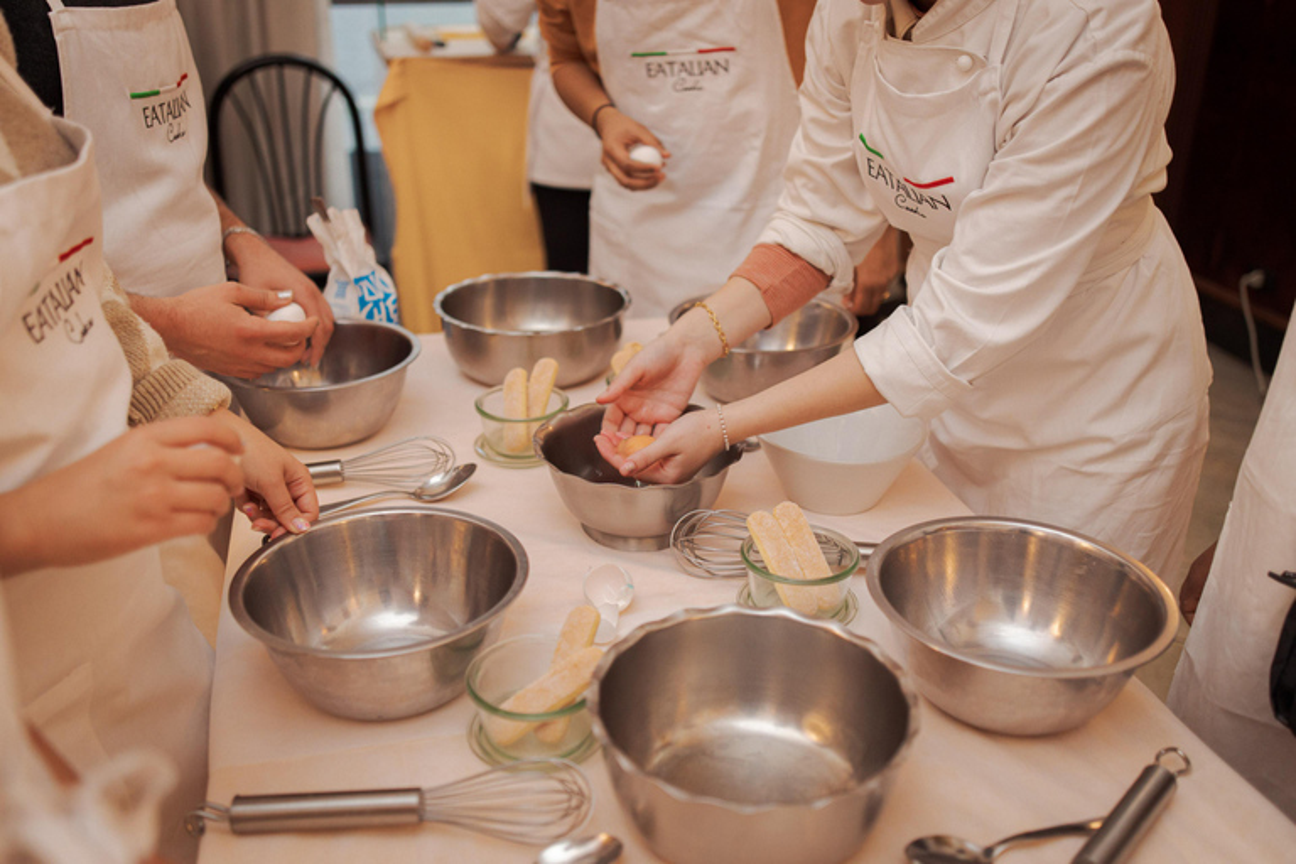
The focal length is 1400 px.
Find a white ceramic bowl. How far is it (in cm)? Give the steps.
Location: (844, 458)
Opposite edges: (775, 473), (925, 437)
Size in pixels = sqrt((925 - 775)^2 + (473 - 437)^2) = 154 px
Actual size: about 14.8 cm
Distance from the camera = focal length * actual size / size in pixels = 1400 * 14.8 / 154 = 134.5 cm
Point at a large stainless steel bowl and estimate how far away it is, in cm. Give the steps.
Location: (1016, 618)
Opposite edges: (871, 591), (1165, 648)
Size in pixels = sqrt((1165 - 871)^2 + (648 - 591)^2) = 299 px
Actual size: about 24.2 cm
Distance from the camera = focal length * actual size / size in pixels = 1400 * 24.2 / 299 = 113.3 cm
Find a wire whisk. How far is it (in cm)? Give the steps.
Location: (451, 804)
Opposite edges: (184, 820), (593, 797)
Size in pixels = sqrt((593 - 184)^2 + (820 - 797)^2) = 410 px
Actual size: about 28.3 cm
Distance from the camera = focal length * actual size / size in pixels = 1400 * 28.3 / 410 = 96.6 cm
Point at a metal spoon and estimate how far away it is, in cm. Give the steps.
Location: (419, 493)
Opposite edges: (319, 512), (476, 468)
Size in pixels = sqrt((476 - 319)^2 + (512 - 468)^2) = 163 px
Actual size: about 15.9 cm
Distance from the camera = focal length * actual size / size in pixels = 1400 * 15.9 / 163 = 136.6 cm
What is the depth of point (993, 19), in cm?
120.6
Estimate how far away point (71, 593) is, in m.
1.019
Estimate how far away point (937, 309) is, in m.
1.224
